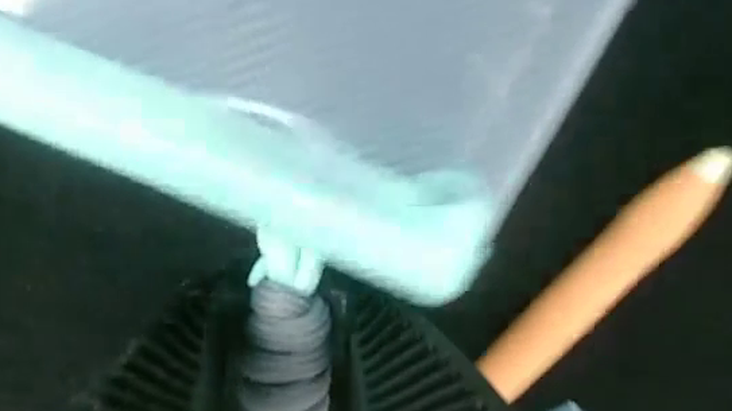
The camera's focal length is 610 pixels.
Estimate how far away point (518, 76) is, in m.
0.11
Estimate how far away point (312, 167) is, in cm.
11.8
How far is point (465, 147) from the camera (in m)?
0.12
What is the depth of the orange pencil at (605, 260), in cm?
11.4
